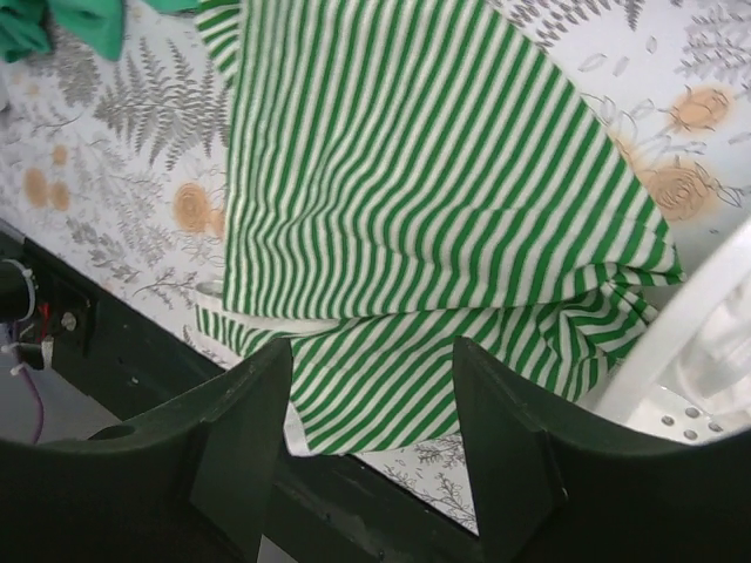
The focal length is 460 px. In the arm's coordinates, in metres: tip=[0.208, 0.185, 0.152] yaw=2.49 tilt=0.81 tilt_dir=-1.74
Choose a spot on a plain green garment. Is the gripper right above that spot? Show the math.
Plain green garment: at (21, 34)
Going straight down, the gripper lands at: (471, 287)
Gap right in the picture ≈ -0.389 m
Gap up in the picture ≈ 0.189 m
Picture right, in the arm's axes = (cos(yaw), sin(yaw)) = (cos(2.49), sin(2.49)) = (-0.795, 0.606)
Picture up, in the arm's axes = (-sin(yaw), cos(yaw)) = (-0.606, -0.795)
Move = gap right * picture right + gap up * picture up = -0.389 * (-0.795, 0.606) + 0.189 * (-0.606, -0.795) = (0.195, -0.386) m
Target = tip + move = (0.208, 0.185) + (0.195, -0.386) = (0.403, -0.201) m
Distance to move = sqrt(0.195^2 + (-0.386)^2) = 0.432 m
Lined up (within 0.02 m)? 0.432 >= 0.02, so no
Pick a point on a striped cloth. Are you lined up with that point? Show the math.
Striped cloth: at (431, 192)
Going straight down, the gripper lands at: (471, 287)
Gap right in the picture ≈ -0.026 m
Gap up in the picture ≈ 0.053 m
Picture right, in the arm's axes = (cos(yaw), sin(yaw)) = (cos(2.49), sin(2.49)) = (-0.795, 0.606)
Picture up, in the arm's axes = (-sin(yaw), cos(yaw)) = (-0.606, -0.795)
Move = gap right * picture right + gap up * picture up = -0.026 * (-0.795, 0.606) + 0.053 * (-0.606, -0.795) = (-0.011, -0.058) m
Target = tip + move = (0.208, 0.185) + (-0.011, -0.058) = (0.197, 0.127) m
Distance to move = sqrt((-0.011)^2 + (-0.058)^2) = 0.059 m
Lined up (within 0.02 m)? 0.059 >= 0.02, so no
